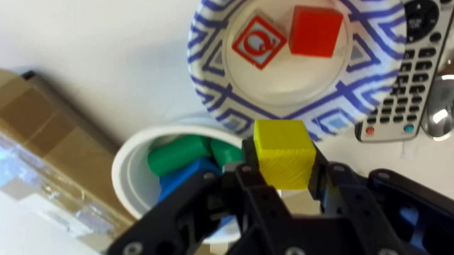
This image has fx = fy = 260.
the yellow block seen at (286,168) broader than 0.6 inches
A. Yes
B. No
A.

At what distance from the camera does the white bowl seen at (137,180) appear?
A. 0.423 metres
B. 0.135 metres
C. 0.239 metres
C.

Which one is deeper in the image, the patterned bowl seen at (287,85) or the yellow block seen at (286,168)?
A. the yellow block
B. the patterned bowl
B.

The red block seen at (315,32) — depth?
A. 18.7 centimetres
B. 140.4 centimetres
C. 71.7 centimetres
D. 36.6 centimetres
A.

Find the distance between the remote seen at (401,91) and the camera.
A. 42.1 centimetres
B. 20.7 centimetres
B.

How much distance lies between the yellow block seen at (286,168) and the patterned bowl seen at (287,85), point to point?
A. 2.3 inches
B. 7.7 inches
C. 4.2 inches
C.

